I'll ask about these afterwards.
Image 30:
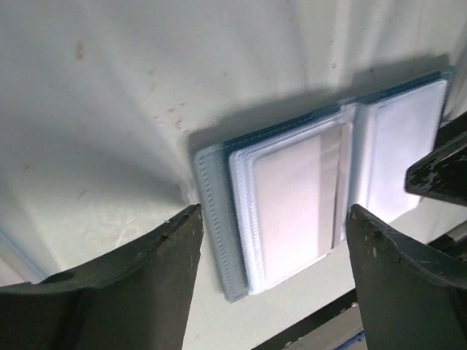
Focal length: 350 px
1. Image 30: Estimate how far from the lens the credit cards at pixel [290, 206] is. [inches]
6.7
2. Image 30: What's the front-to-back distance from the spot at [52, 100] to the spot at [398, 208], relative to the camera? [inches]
4.1
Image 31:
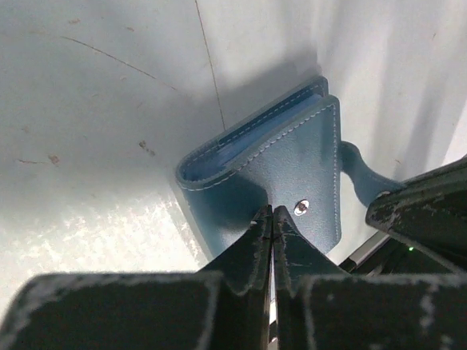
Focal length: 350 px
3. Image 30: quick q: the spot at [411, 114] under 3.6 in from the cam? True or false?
False.
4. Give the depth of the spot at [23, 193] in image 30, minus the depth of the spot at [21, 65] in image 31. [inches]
1.5
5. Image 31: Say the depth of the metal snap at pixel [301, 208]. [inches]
6.4
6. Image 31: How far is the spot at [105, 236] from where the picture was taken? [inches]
4.9
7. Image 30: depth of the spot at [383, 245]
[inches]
3.7
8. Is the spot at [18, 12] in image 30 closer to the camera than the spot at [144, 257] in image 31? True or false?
True.
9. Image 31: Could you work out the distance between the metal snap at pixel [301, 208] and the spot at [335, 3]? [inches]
3.6
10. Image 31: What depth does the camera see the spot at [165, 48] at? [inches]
4.1
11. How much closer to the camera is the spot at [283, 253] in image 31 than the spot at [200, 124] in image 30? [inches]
1.8
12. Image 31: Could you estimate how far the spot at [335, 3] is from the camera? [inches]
5.2
